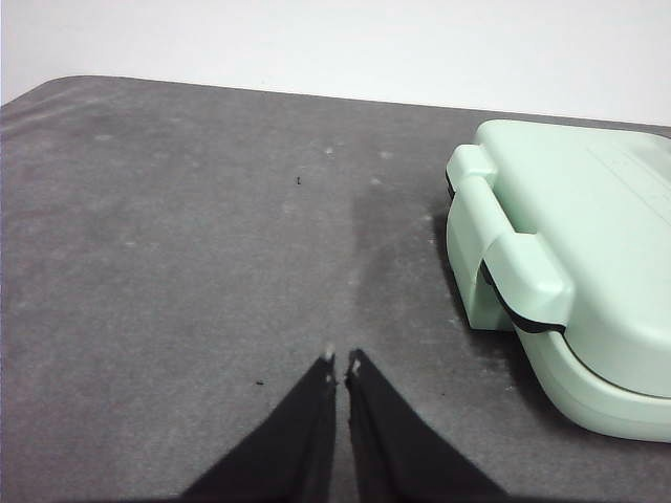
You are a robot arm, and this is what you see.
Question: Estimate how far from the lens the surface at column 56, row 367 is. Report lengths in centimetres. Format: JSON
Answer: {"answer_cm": 25.3}

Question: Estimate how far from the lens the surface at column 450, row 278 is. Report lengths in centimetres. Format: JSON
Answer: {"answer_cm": 35.1}

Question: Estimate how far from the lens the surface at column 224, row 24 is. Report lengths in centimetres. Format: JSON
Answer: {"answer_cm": 62.9}

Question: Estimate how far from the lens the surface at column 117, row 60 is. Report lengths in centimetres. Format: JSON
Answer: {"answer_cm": 64.8}

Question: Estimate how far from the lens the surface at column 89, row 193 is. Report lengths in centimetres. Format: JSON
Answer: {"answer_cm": 40.1}

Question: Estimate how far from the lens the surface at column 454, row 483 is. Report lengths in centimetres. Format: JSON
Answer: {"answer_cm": 6.8}

